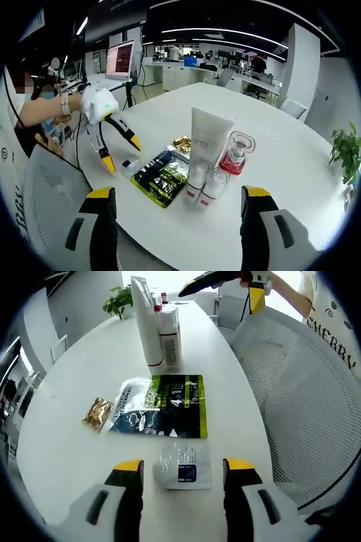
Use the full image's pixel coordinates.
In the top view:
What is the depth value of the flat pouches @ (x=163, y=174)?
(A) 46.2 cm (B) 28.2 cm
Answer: B
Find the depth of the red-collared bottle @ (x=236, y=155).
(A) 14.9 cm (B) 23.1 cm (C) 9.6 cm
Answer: A
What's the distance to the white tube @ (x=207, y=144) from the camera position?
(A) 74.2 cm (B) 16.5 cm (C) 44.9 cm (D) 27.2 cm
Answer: B
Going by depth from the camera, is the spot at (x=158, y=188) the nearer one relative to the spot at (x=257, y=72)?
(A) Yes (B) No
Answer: A
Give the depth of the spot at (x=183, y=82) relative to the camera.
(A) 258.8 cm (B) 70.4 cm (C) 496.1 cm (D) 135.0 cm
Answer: A
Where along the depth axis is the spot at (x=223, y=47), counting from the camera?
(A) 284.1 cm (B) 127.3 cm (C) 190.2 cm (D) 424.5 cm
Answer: D
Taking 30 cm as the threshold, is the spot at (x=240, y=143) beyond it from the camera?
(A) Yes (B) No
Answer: B
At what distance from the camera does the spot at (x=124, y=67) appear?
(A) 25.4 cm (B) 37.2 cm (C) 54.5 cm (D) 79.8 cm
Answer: C
